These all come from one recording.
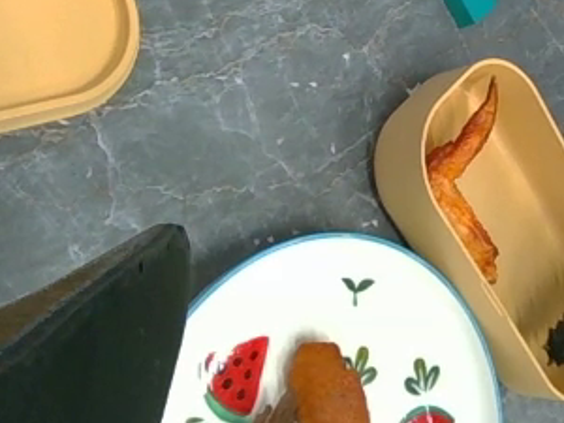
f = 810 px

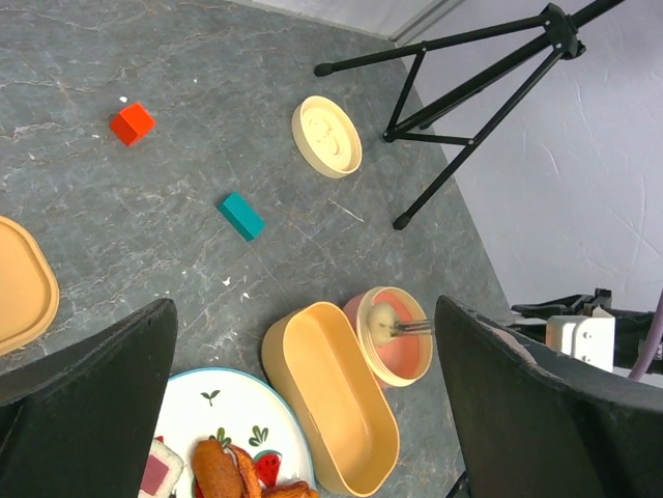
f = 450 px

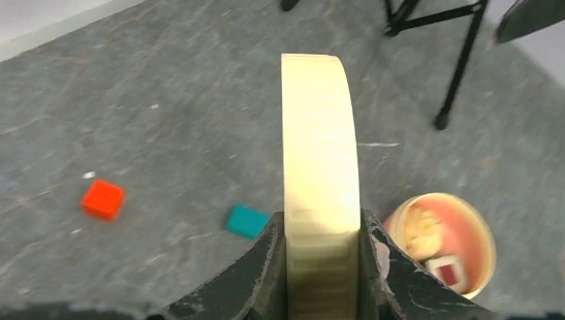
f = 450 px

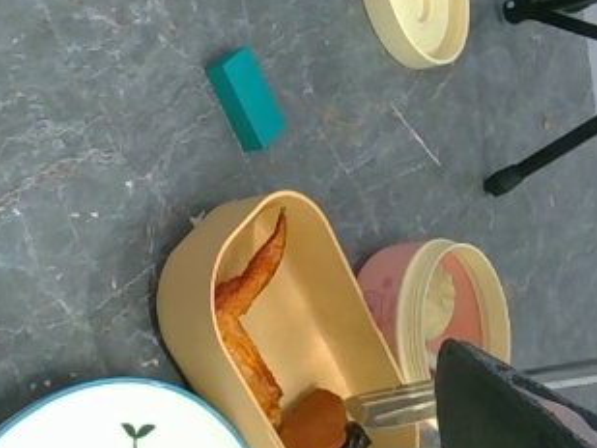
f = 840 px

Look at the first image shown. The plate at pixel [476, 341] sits 16.2 in from the camera.
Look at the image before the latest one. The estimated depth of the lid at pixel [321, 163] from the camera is 4.8 in.
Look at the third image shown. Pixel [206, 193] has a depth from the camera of 18.0 in.
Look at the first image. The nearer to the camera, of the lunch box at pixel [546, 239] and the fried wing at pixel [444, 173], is the fried wing.
